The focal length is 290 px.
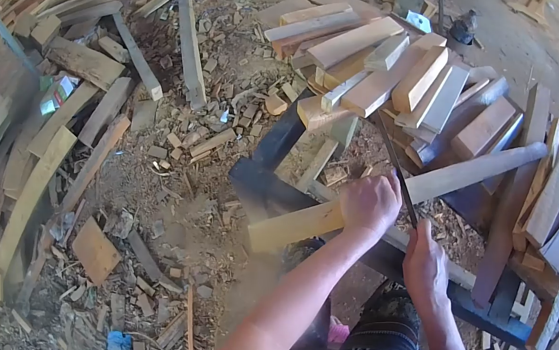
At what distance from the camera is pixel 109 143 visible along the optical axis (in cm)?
132.3

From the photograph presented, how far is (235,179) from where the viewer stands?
0.53 meters

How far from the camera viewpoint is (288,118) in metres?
0.56

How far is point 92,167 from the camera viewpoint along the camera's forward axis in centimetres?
128.2

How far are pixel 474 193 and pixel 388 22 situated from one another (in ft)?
1.43

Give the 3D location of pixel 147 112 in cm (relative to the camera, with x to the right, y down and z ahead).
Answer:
(-70.9, -34.0, 142.2)

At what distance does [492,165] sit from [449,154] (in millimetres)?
90

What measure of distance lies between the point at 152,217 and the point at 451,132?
117.6 centimetres

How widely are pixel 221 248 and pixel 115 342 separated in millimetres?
669

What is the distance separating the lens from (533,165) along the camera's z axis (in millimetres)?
420

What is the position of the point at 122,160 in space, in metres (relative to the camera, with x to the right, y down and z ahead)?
(-0.797, -0.081, 1.319)

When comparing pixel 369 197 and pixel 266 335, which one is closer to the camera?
pixel 266 335

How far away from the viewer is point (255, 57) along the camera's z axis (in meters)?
1.56

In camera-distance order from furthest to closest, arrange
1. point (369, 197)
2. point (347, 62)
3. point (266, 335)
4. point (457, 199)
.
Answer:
point (347, 62) → point (457, 199) → point (369, 197) → point (266, 335)

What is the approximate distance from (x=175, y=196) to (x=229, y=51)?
0.92 metres

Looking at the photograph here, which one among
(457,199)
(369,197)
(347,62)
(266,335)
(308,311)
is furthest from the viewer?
(347,62)

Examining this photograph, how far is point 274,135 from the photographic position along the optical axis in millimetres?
540

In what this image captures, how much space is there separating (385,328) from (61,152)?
165.3cm

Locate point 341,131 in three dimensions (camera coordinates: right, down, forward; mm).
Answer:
(232, -165, 1069)

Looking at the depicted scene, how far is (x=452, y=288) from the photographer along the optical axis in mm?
412

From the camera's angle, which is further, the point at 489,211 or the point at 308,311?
the point at 489,211

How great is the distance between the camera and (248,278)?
3.512 feet
